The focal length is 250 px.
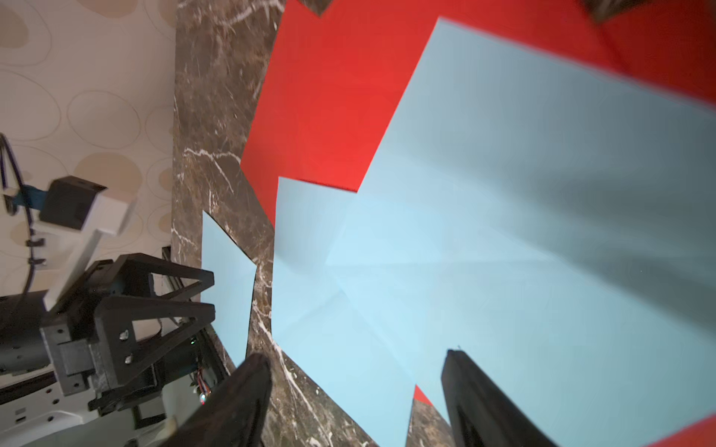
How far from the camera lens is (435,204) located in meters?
0.161

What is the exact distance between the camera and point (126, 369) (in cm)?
17.8

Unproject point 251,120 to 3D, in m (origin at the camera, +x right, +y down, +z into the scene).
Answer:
(-0.128, -0.117, 0.307)

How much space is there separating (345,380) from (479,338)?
13.6 cm

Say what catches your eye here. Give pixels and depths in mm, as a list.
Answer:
- blue sheets [542,193]: 124 mm

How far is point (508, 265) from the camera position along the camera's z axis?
13.6 centimetres

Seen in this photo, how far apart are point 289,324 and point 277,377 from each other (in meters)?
0.082

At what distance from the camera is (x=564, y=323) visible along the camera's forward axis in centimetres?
12.3

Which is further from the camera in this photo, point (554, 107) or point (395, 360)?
point (395, 360)

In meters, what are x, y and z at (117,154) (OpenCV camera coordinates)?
(-0.508, -0.135, 0.532)

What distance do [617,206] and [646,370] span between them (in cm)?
6.6

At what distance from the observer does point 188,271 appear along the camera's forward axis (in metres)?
0.261

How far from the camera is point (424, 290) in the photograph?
0.561 ft

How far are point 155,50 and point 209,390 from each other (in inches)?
24.67

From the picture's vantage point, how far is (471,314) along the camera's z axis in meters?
0.151

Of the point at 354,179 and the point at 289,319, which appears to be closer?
the point at 354,179

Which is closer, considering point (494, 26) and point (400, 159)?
point (494, 26)

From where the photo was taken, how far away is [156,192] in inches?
23.93
